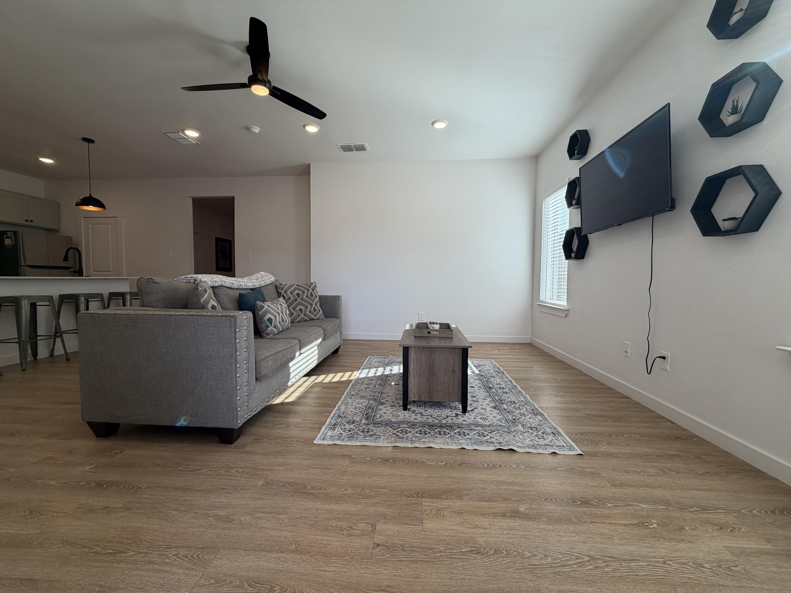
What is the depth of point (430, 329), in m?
2.760
